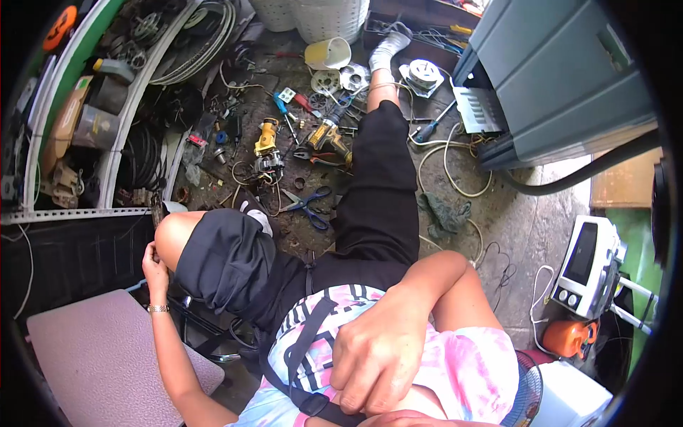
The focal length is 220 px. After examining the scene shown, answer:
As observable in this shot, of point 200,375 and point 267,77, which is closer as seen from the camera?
point 200,375

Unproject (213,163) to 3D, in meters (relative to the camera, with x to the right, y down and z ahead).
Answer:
(-0.503, -0.211, 0.804)

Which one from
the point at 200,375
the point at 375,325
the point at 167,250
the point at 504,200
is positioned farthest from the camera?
the point at 504,200

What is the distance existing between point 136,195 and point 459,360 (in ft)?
3.75

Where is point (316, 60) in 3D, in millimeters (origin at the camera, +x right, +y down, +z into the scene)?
(-67, -594, 701)

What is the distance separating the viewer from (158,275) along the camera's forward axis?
336 mm

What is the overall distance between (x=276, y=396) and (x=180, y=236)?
29.6 cm

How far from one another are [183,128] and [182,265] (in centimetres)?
74.1

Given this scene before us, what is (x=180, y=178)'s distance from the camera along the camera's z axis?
0.83 meters

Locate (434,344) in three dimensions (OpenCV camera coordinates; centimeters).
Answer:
(11.5, 14.7, 19.7)

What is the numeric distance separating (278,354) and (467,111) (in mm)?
824

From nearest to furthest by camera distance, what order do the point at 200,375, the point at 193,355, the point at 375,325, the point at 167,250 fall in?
1. the point at 375,325
2. the point at 167,250
3. the point at 200,375
4. the point at 193,355

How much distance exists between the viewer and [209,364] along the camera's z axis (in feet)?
1.57

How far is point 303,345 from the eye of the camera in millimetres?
224

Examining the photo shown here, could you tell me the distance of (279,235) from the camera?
30.54 inches

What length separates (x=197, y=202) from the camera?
0.84 m

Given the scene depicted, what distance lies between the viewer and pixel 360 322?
179mm

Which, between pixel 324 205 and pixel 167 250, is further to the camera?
pixel 324 205

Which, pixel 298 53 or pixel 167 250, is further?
pixel 298 53

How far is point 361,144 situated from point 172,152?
833 mm

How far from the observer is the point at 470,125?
58.8cm

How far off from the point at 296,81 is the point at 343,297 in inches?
32.01

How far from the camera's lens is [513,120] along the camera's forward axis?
0.41 m
